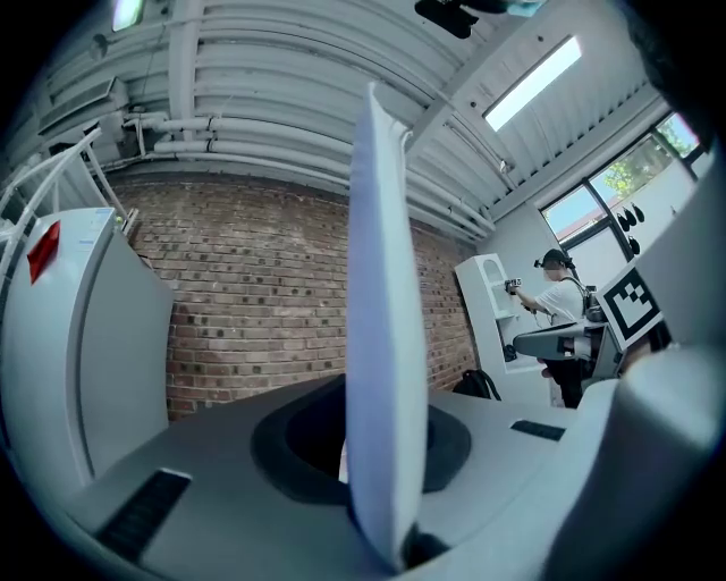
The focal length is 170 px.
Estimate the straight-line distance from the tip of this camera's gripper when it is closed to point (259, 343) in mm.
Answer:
844

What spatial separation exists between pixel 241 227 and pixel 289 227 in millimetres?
314

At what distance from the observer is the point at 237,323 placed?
73.8cm

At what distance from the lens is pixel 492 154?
4.487 ft

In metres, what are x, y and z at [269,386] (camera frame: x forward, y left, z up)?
(0.704, 0.432, -0.455)

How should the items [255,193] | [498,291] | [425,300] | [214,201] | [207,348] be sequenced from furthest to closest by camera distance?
[498,291] > [425,300] > [255,193] > [214,201] > [207,348]

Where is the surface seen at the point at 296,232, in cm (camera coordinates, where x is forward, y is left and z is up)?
(107.6, 42.3, 40.0)

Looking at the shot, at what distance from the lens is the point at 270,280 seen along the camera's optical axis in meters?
0.889

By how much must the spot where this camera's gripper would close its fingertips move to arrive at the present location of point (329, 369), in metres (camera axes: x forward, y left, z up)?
(0.755, 0.170, -0.364)

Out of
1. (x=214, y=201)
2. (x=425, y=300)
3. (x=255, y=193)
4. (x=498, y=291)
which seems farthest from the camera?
(x=498, y=291)

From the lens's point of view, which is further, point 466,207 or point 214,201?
point 466,207

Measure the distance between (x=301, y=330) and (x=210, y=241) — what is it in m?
0.756

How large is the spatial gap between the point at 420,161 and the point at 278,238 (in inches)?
62.36

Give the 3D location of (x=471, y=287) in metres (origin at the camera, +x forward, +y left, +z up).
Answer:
(1.546, -1.121, 0.040)

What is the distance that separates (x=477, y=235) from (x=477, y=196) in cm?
56.8

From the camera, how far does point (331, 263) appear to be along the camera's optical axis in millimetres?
1110

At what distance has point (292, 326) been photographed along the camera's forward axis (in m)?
0.861

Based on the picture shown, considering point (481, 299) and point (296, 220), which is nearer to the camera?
point (296, 220)

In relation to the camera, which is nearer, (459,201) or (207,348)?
(207,348)

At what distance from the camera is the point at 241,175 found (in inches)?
40.31

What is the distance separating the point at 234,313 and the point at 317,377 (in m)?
0.533

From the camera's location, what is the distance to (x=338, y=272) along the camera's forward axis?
3.639 feet

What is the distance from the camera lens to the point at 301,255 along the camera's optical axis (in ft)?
3.385

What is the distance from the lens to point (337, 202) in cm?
135.9

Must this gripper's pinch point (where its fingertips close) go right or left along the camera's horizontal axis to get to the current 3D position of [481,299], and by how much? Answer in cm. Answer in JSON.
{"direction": "right", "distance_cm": 116.1}

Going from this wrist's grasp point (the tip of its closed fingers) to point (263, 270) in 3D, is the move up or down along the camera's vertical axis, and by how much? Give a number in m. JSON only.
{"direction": "up", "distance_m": 0.172}

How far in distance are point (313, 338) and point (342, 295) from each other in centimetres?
31.9
